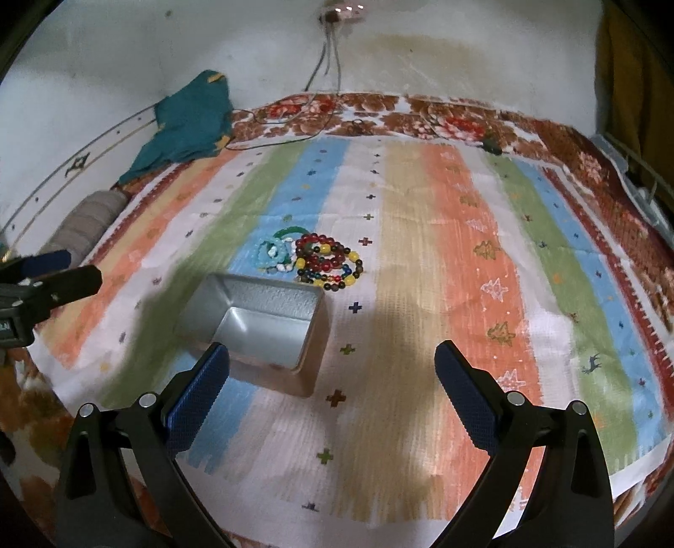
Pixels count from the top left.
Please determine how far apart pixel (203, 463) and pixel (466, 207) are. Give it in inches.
21.0 inches.
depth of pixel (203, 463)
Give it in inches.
6.9 inches.
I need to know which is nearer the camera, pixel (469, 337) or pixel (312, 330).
Pixel (312, 330).
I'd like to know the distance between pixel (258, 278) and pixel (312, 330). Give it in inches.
3.5 inches.
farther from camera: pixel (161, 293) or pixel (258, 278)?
Pixel (161, 293).
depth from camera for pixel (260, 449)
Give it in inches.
7.4 inches.
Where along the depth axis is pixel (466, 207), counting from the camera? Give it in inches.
16.5 inches.
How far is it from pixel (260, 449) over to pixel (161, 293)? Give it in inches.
11.1 inches.
